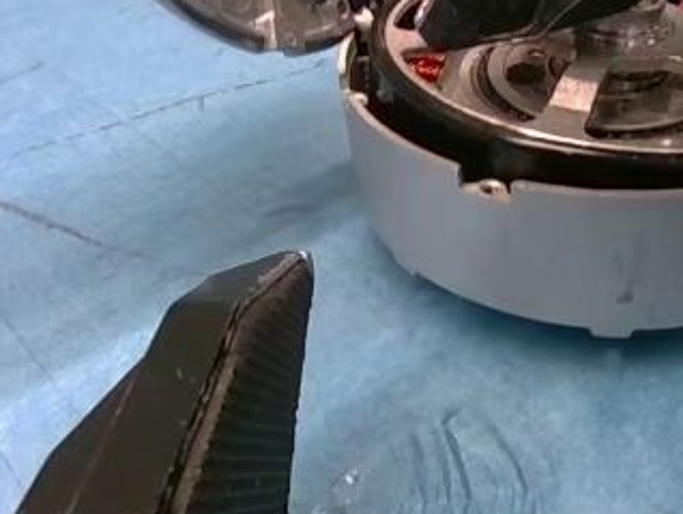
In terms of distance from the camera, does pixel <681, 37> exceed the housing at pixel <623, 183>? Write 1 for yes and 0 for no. 1
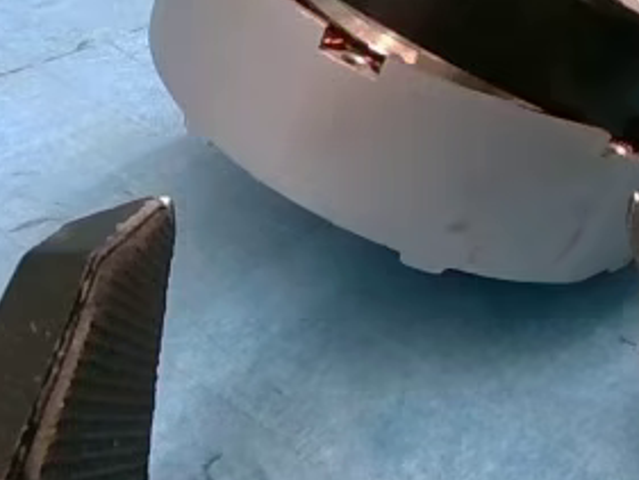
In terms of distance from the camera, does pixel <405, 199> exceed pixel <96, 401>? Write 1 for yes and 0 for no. 1
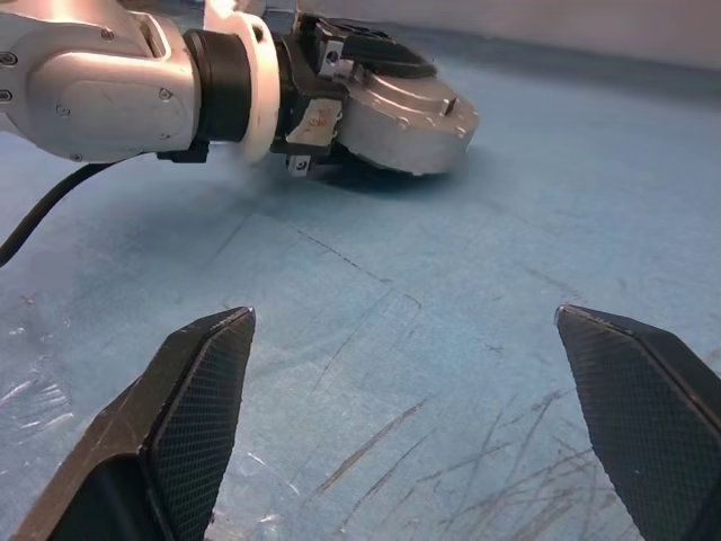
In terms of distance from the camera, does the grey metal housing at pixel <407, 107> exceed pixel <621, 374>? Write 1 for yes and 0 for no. 1
